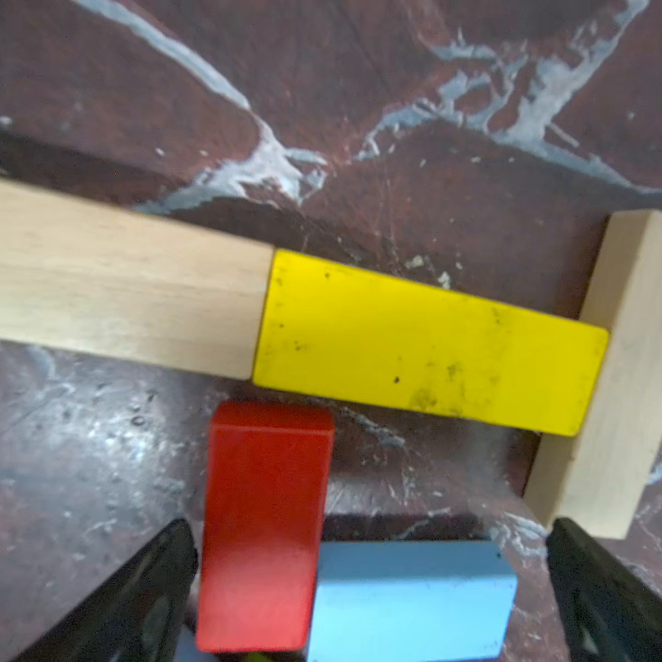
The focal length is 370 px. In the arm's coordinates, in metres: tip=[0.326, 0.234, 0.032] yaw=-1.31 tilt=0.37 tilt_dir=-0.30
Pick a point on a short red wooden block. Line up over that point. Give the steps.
Short red wooden block: at (263, 528)
Spot straight below the gripper: (359, 492)
Gap right in the image ≈ -0.027 m
Gap up in the image ≈ 0.002 m
Image right, in the arm's axes = (cos(yaw), sin(yaw)) = (cos(-1.31), sin(-1.31)) = (0.258, -0.966)
Image up, in the arm's axes = (-sin(yaw), cos(yaw)) = (0.966, 0.258)
Move = gap right × image right + gap up × image up = -0.027 × (0.258, -0.966) + 0.002 × (0.966, 0.258) = (-0.005, 0.027) m
New position = tip + move = (0.326, 0.234) + (-0.005, 0.027) = (0.321, 0.261) m
Length of the move = √((-0.005)² + 0.027²) = 0.027 m
Lined up before moving (within 0.02 m)? 0.027 ≥ 0.02, so no
